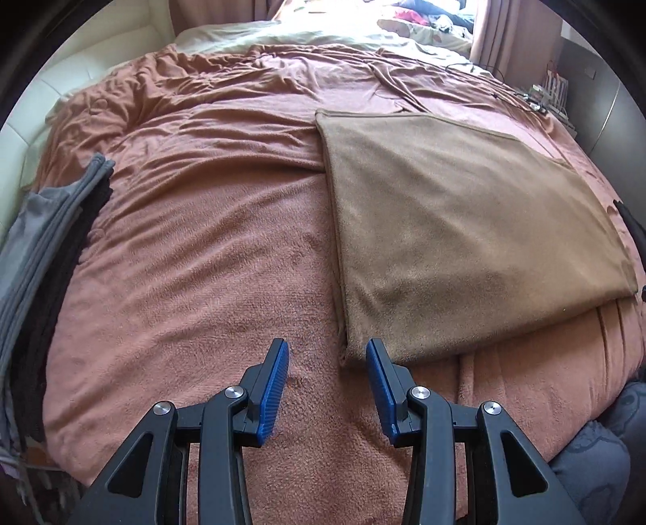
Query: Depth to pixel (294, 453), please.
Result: About 105 millimeters.
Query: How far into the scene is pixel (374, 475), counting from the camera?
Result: Pixel (374, 475) sits about 100 millimeters away.
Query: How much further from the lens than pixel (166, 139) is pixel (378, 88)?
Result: Roughly 93 millimeters.
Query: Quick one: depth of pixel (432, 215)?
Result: Looks like 179 millimeters.
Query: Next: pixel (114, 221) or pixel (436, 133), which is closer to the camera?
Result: Pretty sure it's pixel (114, 221).
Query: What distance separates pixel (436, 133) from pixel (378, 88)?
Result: approx 232 millimeters
